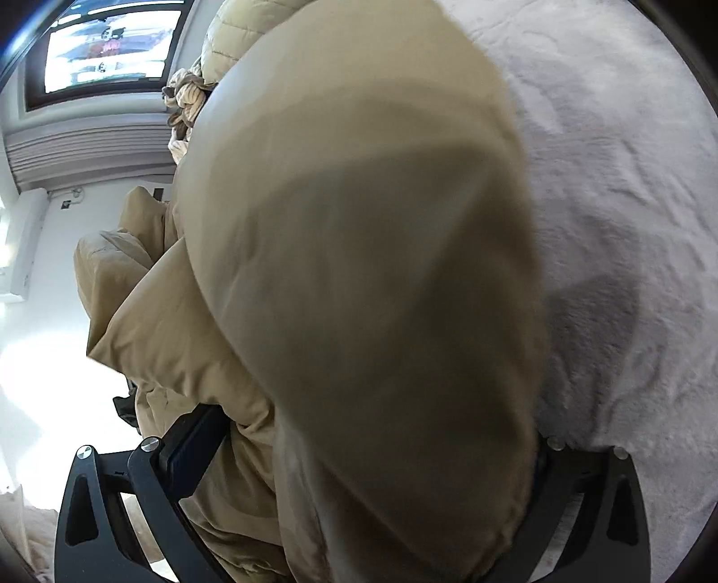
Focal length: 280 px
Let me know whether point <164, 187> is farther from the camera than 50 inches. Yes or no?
Yes
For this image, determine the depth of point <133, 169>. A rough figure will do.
Close to 148 centimeters.
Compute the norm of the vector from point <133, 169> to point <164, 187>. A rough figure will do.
Just about 34 centimeters.
